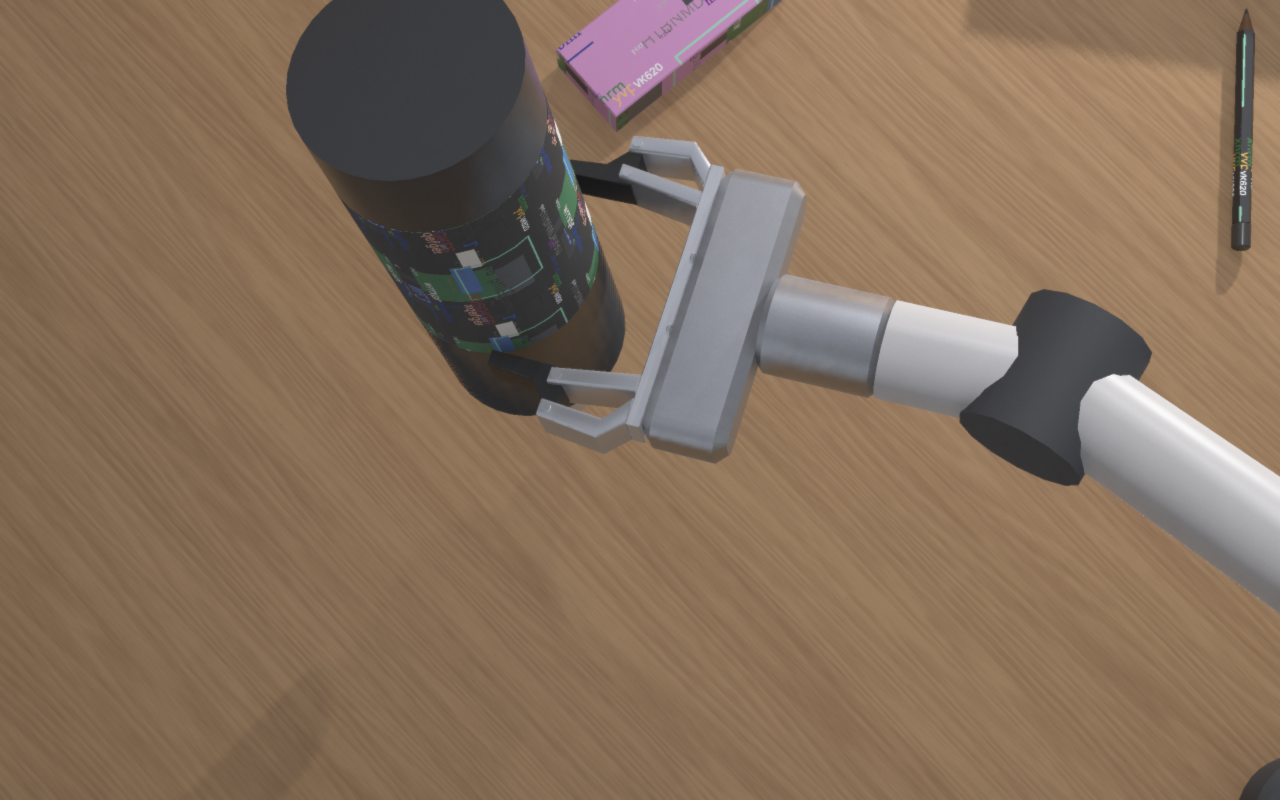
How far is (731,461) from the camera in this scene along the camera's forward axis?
0.947m

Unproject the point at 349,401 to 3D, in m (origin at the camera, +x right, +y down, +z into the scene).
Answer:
(-0.161, 0.001, 0.954)

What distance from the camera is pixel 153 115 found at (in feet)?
3.239

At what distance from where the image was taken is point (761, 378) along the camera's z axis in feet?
3.136

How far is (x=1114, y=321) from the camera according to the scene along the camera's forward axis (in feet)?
2.220

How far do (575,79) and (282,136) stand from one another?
0.171 meters

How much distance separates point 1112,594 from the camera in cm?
93.2

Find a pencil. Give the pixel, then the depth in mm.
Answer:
[1243, 136], 972 mm

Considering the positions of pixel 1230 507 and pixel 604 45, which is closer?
pixel 1230 507

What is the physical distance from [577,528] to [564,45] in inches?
10.68

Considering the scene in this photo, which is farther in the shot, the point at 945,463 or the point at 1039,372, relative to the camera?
the point at 945,463

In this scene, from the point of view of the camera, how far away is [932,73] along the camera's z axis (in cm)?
99.1

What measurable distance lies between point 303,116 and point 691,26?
40.2 cm

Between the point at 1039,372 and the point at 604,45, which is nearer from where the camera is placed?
the point at 1039,372

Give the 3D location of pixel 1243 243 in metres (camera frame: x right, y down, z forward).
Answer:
(0.336, -0.087, 0.959)

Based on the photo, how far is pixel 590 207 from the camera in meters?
0.975

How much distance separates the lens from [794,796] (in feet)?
2.990

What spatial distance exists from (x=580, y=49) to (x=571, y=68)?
12mm
